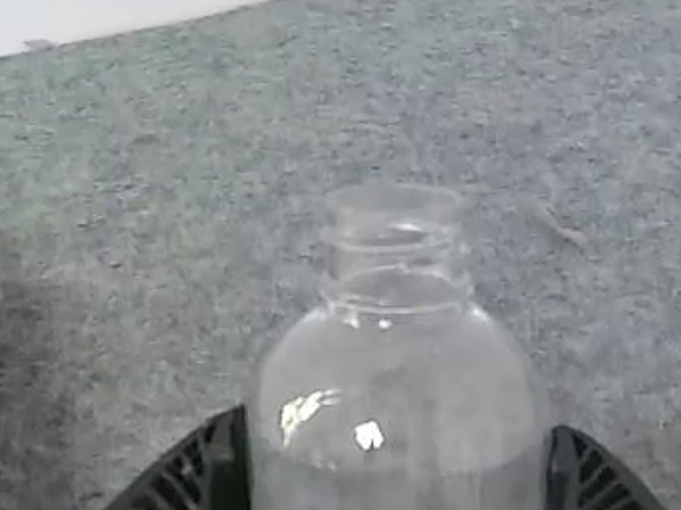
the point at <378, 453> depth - 12.0 centimetres
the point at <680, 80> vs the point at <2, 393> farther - the point at <680, 80>
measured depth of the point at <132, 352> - 32.4 centimetres
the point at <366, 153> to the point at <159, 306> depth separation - 5.3 centimetres
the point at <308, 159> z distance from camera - 39.3 centimetres
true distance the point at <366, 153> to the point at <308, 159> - 2.5 centimetres
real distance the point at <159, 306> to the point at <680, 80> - 25.5 centimetres
